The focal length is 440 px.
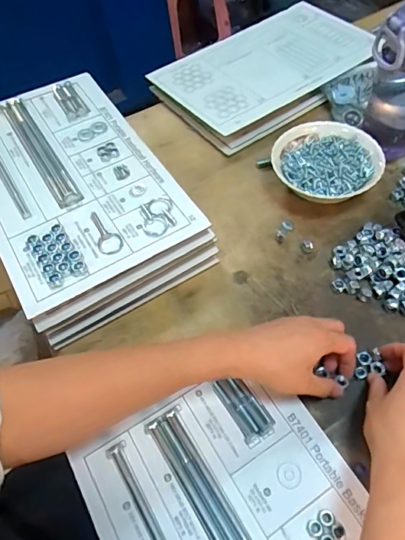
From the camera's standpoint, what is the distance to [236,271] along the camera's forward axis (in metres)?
0.561

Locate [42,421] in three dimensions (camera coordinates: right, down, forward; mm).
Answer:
(-133, 126, 372)

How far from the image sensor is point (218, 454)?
436 millimetres

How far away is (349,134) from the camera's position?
0.613m

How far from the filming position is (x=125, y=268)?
489 mm

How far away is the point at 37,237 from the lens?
0.509 m

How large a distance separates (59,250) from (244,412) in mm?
267

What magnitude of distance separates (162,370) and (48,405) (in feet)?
0.319

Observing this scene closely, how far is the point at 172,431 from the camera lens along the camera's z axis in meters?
0.444

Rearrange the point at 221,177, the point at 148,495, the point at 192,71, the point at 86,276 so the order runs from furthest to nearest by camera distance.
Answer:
1. the point at 192,71
2. the point at 221,177
3. the point at 86,276
4. the point at 148,495

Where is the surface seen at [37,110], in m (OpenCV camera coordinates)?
(-0.246, -0.238, 0.654)

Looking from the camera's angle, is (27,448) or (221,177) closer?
(27,448)

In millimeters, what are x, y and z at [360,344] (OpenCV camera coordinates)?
(179, 84, 493)

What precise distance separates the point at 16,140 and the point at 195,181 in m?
0.258

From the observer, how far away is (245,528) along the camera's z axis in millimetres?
400

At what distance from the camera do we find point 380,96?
58.7 cm

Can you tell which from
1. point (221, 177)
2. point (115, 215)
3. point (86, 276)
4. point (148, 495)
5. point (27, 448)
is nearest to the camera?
point (27, 448)

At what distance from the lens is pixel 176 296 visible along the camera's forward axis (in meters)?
0.545

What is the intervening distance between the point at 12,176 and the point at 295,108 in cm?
44.4

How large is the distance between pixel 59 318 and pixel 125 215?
14.2cm

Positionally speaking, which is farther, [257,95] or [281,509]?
[257,95]

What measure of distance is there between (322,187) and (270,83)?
249 mm

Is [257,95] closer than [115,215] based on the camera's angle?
No
